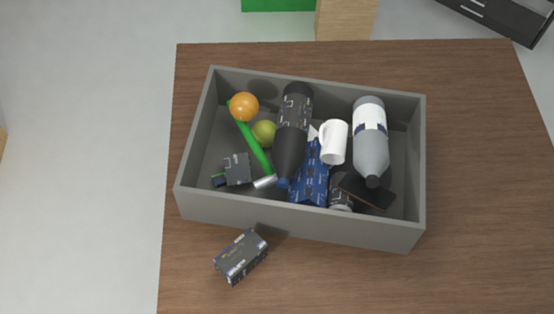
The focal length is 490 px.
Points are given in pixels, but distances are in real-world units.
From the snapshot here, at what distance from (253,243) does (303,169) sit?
23.3 centimetres

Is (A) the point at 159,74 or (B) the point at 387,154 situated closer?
(B) the point at 387,154

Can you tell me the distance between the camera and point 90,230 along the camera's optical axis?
2.172 meters

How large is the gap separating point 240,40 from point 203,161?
152.8cm

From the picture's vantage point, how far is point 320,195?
125.9 cm

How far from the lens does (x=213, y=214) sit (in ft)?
4.132

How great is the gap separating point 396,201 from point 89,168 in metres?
1.556

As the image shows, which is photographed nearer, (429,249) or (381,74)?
(429,249)

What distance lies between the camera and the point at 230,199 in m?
1.172

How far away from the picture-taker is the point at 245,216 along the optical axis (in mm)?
1242

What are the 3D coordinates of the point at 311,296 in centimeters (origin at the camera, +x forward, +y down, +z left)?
(122.4, 34.4, -8.7)

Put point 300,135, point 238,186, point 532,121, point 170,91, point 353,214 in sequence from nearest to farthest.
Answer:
point 353,214
point 300,135
point 238,186
point 532,121
point 170,91

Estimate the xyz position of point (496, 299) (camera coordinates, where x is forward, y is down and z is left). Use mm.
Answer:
(1232, 355, -549)

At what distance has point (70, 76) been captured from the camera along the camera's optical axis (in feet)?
8.588

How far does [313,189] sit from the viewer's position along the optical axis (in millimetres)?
1246

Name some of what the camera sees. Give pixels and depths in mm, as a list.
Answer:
- bottle (370, 139): 1203 mm
- mug (333, 141): 1284 mm
- box (310, 179): 1250 mm

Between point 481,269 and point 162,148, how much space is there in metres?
1.601

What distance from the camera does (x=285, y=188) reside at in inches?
47.68
